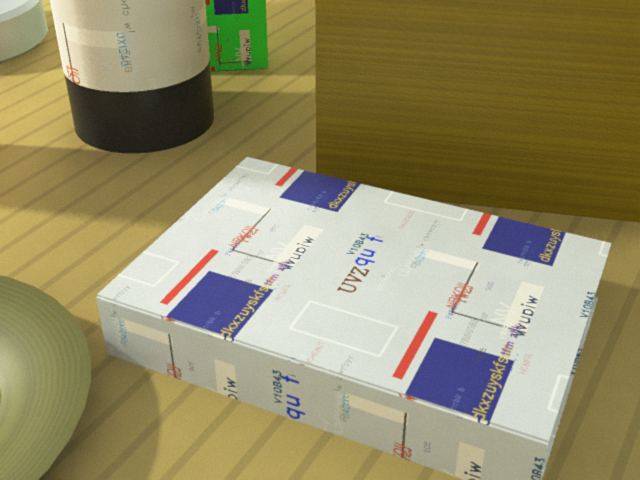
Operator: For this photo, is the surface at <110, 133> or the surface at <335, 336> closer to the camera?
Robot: The surface at <335, 336>.
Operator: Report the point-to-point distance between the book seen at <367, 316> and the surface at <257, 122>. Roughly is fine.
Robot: 24 cm.
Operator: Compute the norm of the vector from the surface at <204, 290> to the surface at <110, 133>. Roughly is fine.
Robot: 19 cm.
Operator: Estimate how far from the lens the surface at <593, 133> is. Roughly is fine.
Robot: 42 cm.
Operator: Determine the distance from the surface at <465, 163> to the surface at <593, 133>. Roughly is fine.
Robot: 7 cm.
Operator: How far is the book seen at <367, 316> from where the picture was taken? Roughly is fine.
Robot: 33 cm.
